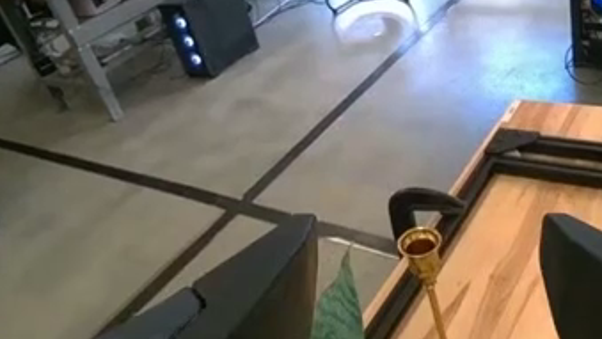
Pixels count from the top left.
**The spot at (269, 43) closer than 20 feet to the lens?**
yes

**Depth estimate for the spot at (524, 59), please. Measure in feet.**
9.4 feet

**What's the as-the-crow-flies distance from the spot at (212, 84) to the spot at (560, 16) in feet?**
7.2 feet

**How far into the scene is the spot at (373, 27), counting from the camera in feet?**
12.5 feet

